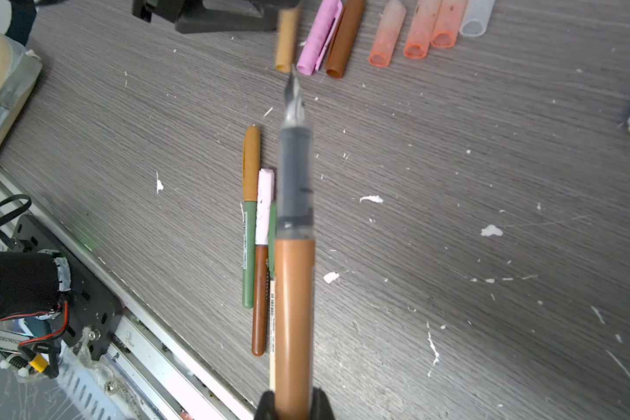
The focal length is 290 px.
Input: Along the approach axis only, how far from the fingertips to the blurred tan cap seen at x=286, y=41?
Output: I'd say 21 cm.
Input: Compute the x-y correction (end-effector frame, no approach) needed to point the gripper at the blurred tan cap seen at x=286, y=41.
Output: Just 0 cm left and 11 cm up.
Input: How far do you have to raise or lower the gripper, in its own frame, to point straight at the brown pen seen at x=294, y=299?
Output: You need 4 cm up.
